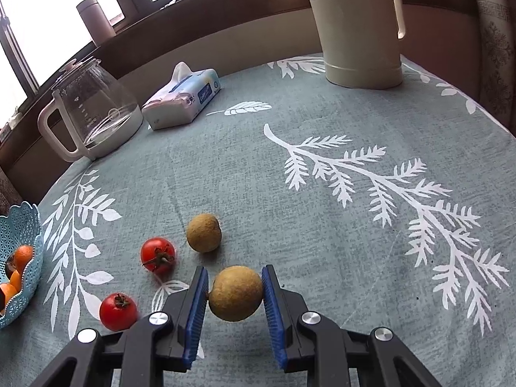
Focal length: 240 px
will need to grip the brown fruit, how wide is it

0.9 in

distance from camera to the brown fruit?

4.1 in

